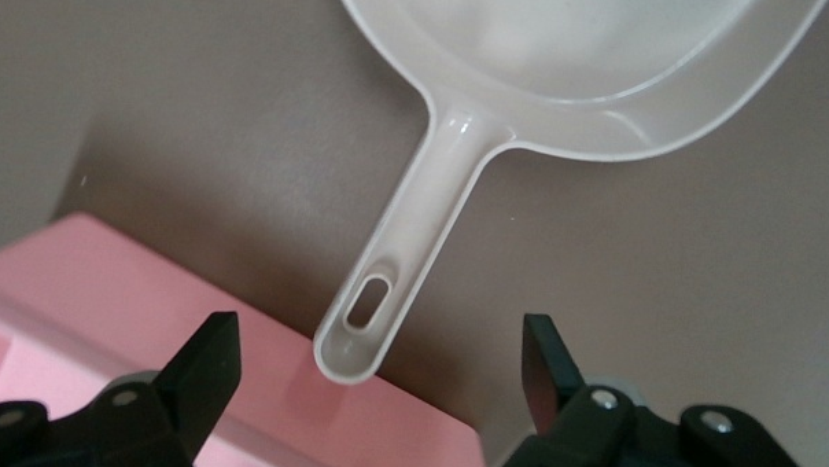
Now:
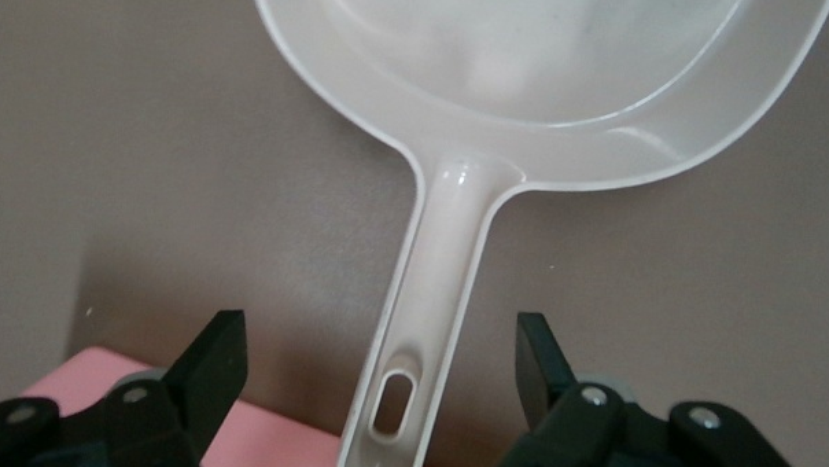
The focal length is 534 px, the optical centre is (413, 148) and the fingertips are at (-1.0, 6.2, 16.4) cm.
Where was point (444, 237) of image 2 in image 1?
[439, 173]
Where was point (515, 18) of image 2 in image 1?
out of view
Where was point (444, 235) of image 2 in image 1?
[439, 172]
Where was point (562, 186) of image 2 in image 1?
[546, 149]
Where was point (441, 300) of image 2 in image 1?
[425, 225]
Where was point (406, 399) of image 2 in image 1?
[380, 300]
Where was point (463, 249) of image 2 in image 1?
[453, 187]
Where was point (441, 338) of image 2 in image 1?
[419, 256]
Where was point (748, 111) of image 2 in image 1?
[710, 118]
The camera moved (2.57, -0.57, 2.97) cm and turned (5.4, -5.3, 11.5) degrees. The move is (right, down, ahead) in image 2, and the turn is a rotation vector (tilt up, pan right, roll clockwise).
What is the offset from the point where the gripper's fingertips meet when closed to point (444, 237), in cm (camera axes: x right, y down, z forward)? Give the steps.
Same point in image 1: (439, 173)
Lens distortion: small
Without the rotation = (439, 173) rotated by (-5.4, 5.3, -11.5) degrees = (499, 213)
Parallax in x = 499 - 444 = 55 px
Pixels from centre = 499 - 413 = 86 px
Depth = (focal length * move right - pixels from centre * move ahead) / parallax = (534 * 2.57 - 86 * 2.97) / 55 = (1372.38 - 255.42) / 55 = 1116.96 / 55 = 20.3 cm
Right of the camera = (x - centre x) * depth / focal length = (444 - 413) * 20.3 / 534 = 1.2 cm
Down from the camera = (y - centre y) * depth / focal length = (237 - 148) * 20.3 / 534 = 3.4 cm
From the fingertips = (right, down, depth) - fingertips = (1.2, 3.4, 20.3) - (-1.0, 6.2, 16.4) = (2.2, -2.8, 3.9) cm
Would closing now pinch that exact spot? no
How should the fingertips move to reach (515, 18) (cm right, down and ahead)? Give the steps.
Same point in image 1: out of view, so can't triangulate
Estimated depth ~ 24.0 cm
Right of the camera = (x - centre x) * depth / focal length = (515 - 413) * 24.0 / 534 = 4.6 cm
Down from the camera = (y - centre y) * depth / focal length = (18 - 148) * 24.0 / 534 = -5.8 cm
From the fingertips = (right, down, depth) - fingertips = (4.6, -5.8, 24.0) - (-1.0, 6.2, 16.4) = (5.6, -12.0, 7.6) cm
Would closing now pinch that exact spot? no
